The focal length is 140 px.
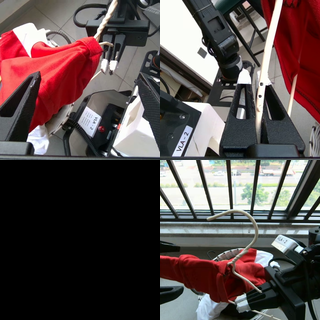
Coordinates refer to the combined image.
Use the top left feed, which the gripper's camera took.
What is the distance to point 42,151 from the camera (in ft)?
1.465

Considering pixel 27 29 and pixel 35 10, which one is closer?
pixel 27 29

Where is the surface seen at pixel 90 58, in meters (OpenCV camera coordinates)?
(0.014, -0.029, 0.194)

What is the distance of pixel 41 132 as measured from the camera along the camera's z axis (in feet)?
1.504

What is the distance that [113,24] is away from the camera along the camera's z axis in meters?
0.266

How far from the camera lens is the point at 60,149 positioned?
78.3 cm

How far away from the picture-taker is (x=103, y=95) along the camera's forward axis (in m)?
0.718

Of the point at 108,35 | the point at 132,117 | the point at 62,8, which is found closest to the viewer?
the point at 108,35

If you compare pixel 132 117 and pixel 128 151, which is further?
pixel 132 117

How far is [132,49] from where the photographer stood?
51.26 inches

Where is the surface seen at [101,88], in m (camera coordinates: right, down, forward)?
(0.156, 0.062, 1.043)

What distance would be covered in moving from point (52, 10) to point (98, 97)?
737 mm

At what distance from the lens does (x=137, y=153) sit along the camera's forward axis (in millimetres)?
369

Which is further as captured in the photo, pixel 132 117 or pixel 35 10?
pixel 35 10

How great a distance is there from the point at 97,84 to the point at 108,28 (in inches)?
30.76

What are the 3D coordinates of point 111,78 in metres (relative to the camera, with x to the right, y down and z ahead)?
(0.234, -0.009, 1.105)

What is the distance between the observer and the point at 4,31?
2.772 ft

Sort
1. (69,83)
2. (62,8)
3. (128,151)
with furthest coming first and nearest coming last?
(62,8), (128,151), (69,83)

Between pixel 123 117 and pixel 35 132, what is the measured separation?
0.320m

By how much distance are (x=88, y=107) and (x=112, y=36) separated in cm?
44.1

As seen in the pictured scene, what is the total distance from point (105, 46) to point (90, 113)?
1.498 feet

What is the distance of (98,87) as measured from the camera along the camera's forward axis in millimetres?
1032

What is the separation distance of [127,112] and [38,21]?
0.817m
